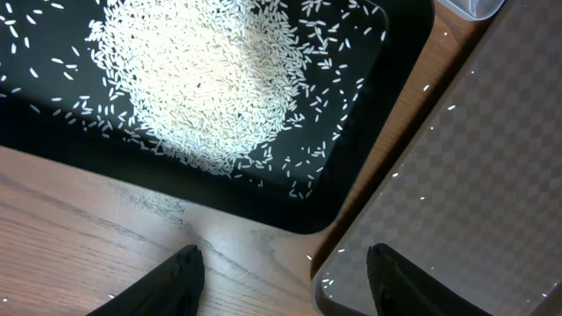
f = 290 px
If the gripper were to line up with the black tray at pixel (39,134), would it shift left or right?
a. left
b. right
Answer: a
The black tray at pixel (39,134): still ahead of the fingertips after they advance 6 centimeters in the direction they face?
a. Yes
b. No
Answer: a
